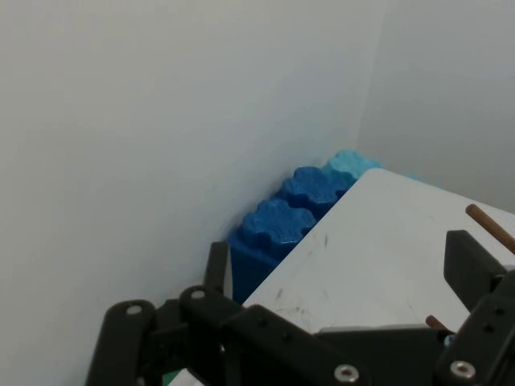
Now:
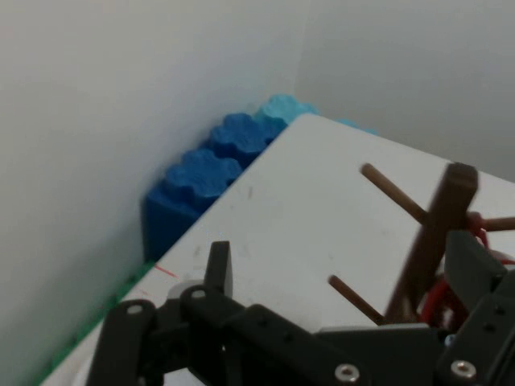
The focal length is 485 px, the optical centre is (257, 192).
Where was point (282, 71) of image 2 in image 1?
[347, 129]
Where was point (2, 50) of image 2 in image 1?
[125, 105]
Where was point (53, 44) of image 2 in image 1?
[164, 101]
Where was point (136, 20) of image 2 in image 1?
[229, 81]
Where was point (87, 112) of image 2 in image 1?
[183, 161]
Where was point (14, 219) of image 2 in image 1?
[117, 257]
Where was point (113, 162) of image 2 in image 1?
[200, 208]
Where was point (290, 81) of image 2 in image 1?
[353, 138]
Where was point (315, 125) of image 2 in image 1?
[384, 178]
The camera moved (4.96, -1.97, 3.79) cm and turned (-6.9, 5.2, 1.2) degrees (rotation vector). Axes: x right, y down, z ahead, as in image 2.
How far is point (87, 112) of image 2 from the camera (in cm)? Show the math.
In image 1: (183, 161)
Lens distortion: small
With the camera's turn undone = (183, 161) rotated by (6.9, -5.2, -1.2) degrees = (134, 103)
Shift in x = 134 − 87 = 47 px
Pixels from centre = 134 − 257 = -123 px
Depth = (focal length × move right − pixels from centre × move ahead) ÷ shift = (485 × 4.96 − (-123) × 3.79) ÷ 47 = (2405.6 − (-466.17)) ÷ 47 = 2871.77 ÷ 47 = 61.1 cm
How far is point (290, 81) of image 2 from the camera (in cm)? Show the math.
In image 1: (353, 138)
Lens distortion: small
With the camera's turn undone = (353, 138) rotated by (6.9, -5.2, -1.2) degrees = (308, 77)
Shift in x = 308 − 290 = 18 px
Pixels from centre = 308 − 257 = 51 px
Depth = (focal length × move right − pixels from centre × move ahead) ÷ shift = (485 × 4.96 − 51 × 3.79) ÷ 18 = (2405.6 − 193.29) ÷ 18 = 2212.31 ÷ 18 = 122.9 cm
